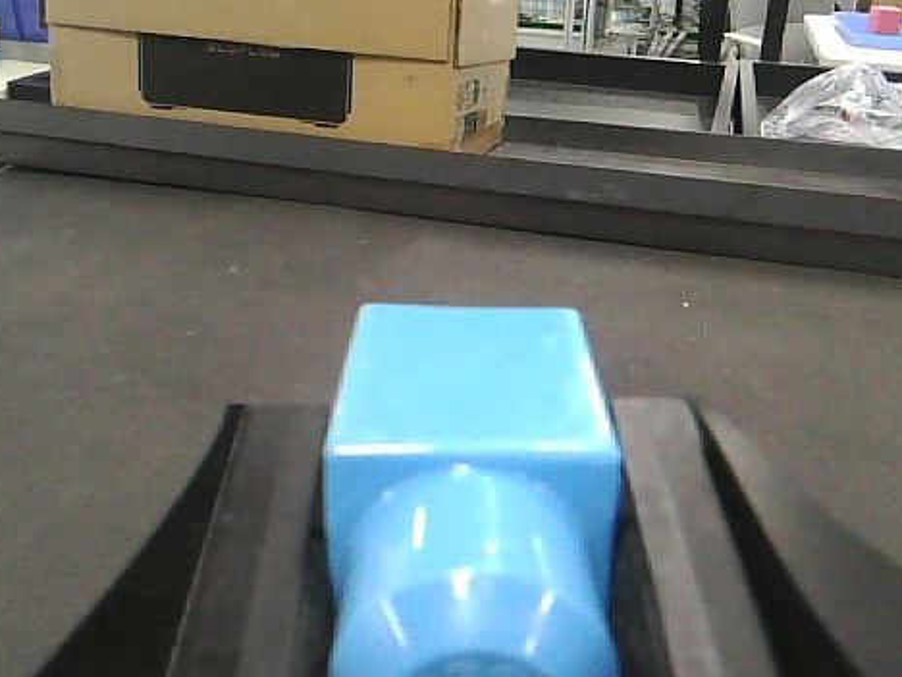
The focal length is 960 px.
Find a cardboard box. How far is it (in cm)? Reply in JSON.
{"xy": [345, 27], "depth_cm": 94.8}
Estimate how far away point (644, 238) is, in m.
0.916
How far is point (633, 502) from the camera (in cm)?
9.3
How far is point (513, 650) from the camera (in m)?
0.078
